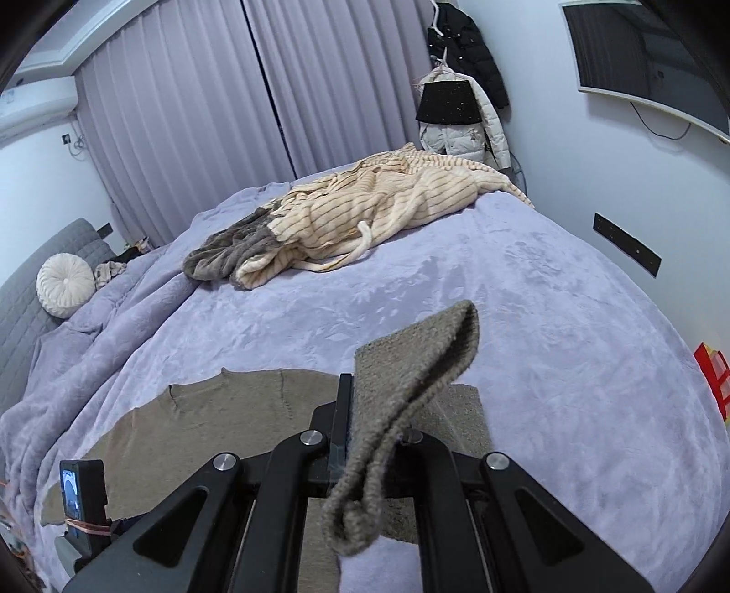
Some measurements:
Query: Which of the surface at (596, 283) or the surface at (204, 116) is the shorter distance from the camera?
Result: The surface at (596, 283)
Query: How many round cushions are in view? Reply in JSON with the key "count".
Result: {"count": 1}
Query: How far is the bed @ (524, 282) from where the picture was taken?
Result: 35.5 cm
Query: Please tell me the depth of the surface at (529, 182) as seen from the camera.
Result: 128.5 cm
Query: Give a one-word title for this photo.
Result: Bedroom
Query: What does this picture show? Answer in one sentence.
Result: Black gripper arms hold up part of a brown knit garment over a bed with a pale purple cover, in a bedroom with drawn curtains.
